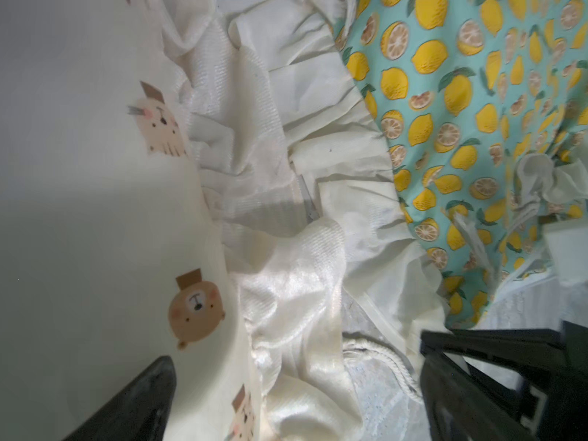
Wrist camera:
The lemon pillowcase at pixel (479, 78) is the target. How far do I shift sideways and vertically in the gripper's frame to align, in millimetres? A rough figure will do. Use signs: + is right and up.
143, 95

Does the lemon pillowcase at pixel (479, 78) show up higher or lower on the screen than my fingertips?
higher

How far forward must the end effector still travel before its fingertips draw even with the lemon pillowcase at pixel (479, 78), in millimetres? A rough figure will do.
160

